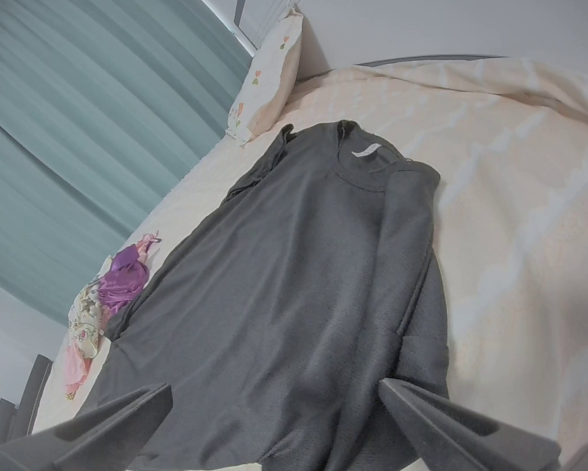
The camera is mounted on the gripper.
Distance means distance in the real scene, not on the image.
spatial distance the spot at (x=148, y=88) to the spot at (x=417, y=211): 171.8 cm.
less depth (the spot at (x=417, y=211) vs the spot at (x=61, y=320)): The spot at (x=417, y=211).
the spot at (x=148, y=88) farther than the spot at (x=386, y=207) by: 101.0 cm.
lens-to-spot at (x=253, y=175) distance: 38.1 cm.
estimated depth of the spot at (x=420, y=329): 10.5 cm.
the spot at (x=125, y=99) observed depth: 115.2 cm.
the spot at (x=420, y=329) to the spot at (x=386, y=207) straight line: 9.6 cm.
